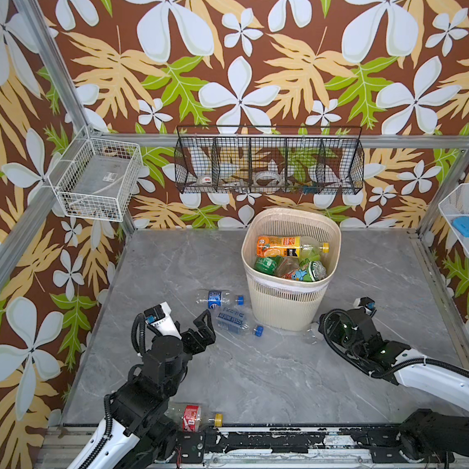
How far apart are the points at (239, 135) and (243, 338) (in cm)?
62.7
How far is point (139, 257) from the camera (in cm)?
114.7
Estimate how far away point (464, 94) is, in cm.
85.2
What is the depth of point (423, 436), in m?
0.629
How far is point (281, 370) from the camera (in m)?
0.881
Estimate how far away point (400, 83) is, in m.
0.827
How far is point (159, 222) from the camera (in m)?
1.240
